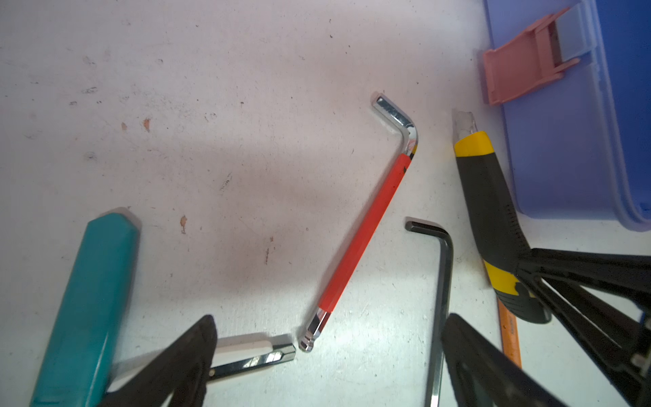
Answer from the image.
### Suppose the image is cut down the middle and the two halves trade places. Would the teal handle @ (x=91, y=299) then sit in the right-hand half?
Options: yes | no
yes

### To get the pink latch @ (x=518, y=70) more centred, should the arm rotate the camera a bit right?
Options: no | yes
yes

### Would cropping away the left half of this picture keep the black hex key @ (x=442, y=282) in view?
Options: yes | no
yes

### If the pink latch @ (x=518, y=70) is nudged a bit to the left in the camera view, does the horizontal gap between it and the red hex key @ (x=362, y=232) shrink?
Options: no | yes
yes

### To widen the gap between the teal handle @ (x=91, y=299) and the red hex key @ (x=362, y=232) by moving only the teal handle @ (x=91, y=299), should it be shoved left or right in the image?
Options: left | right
left

